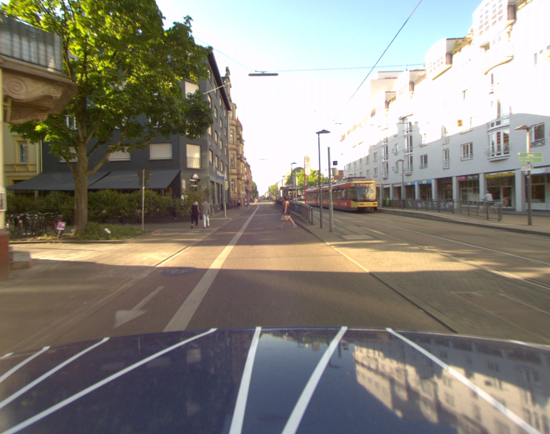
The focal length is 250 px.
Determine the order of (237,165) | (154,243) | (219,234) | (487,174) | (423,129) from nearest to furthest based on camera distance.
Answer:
1. (154,243)
2. (219,234)
3. (487,174)
4. (423,129)
5. (237,165)

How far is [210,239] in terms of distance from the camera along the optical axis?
1109 centimetres

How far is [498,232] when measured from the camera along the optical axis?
11517mm

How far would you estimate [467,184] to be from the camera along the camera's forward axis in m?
30.4

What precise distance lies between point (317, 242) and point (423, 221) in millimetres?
10469

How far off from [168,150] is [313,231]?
605 inches

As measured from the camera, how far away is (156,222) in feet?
56.7

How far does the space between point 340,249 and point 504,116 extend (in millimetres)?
23786

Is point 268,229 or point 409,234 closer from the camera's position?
point 409,234

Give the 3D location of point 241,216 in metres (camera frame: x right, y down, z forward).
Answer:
(-3.47, -0.14, 25.52)

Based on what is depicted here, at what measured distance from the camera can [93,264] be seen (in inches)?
254

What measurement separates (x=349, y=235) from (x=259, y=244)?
384 cm

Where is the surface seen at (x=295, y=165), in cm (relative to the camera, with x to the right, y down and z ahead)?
(182, -483, 2347)

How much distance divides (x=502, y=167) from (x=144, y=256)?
92.8ft

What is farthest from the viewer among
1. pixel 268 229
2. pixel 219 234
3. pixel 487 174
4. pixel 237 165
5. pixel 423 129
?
pixel 237 165

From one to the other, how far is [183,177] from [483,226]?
19.8m

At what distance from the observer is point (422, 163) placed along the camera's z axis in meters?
33.4

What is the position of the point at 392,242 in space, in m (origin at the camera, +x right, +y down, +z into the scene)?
(4.14, 0.89, 9.44)

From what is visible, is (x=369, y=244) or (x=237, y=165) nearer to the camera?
(x=369, y=244)

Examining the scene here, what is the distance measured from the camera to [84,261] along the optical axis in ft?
22.3

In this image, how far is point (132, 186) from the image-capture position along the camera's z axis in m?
17.7

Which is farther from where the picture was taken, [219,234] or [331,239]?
[219,234]

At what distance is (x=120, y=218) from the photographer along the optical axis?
1824 centimetres
